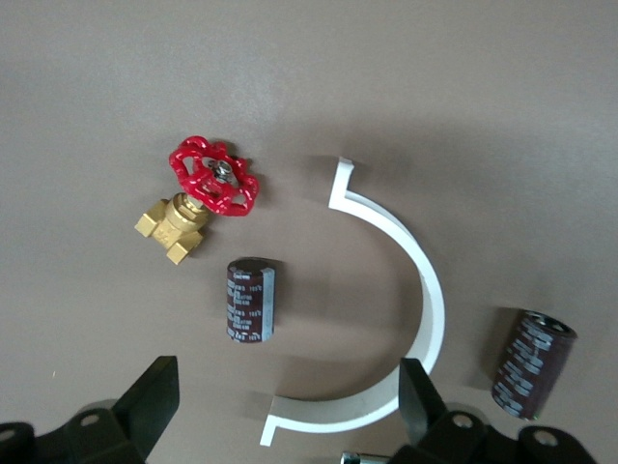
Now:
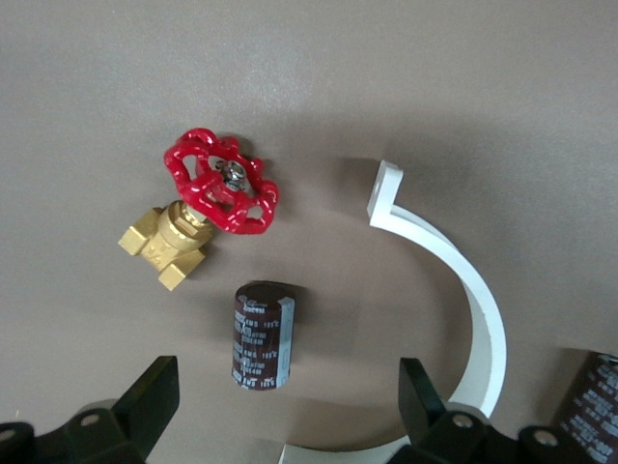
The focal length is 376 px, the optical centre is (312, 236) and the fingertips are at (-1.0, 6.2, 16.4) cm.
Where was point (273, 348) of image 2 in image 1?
[258, 308]
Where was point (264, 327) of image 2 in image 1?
[249, 290]
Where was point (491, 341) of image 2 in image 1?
[430, 300]
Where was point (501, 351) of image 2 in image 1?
[439, 308]
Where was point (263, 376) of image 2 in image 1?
[250, 331]
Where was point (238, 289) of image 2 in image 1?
[230, 263]
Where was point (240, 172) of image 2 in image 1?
[227, 169]
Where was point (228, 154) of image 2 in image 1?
[218, 155]
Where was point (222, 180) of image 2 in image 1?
[213, 175]
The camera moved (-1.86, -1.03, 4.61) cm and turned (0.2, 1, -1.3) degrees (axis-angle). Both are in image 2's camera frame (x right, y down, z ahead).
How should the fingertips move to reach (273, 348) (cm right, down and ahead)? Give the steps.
In image 1: (258, 308)
Lens distortion: small
Without the rotation = (258, 308) rotated by (-0.2, -1, 1.3) degrees = (250, 308)
Parallax in y = 308 - 348 = -40 px
Pixels from centre = 308 - 236 = 72 px
Depth = (focal length * move down - pixels from centre * move ahead) / parallax = (376 * (-1.03) - 72 * 4.61) / (-40) = (-387.28 - 331.92) / (-40) = -719.2 / (-40) = 18.0 cm
Right of the camera = (x - centre x) * depth / focal length = (273 - 312) * 18.0 / 376 = -1.9 cm
Down from the camera = (y - centre y) * depth / focal length = (348 - 236) * 18.0 / 376 = 5.4 cm
From the fingertips = (right, down, depth) - fingertips = (-1.9, 5.4, 18.0) - (-1.0, 6.2, 16.4) = (-0.9, -0.8, 1.6) cm
Would closing now pinch that exact spot? no
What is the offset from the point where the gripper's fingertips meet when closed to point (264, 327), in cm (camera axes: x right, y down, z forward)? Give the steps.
In image 1: (249, 290)
Lens distortion: small
Without the rotation = (249, 290) rotated by (-0.2, -1, 1.3) degrees = (241, 290)
Parallax in y = 290 - 327 = -37 px
Pixels from centre = 290 - 236 = 54 px
Depth = (focal length * move down - pixels from centre * move ahead) / parallax = (376 * (-1.03) - 54 * 4.61) / (-37) = (-387.28 - 248.94) / (-37) = -636.22 / (-37) = 17.2 cm
Right of the camera = (x - centre x) * depth / focal length = (264 - 312) * 17.2 / 376 = -2.2 cm
Down from the camera = (y - centre y) * depth / focal length = (327 - 236) * 17.2 / 376 = 4.2 cm
From the fingertips = (right, down, depth) - fingertips = (-2.2, 4.2, 17.2) - (-1.0, 6.2, 16.4) = (-1.2, -2.0, 0.8) cm
Would closing now pinch that exact spot? no
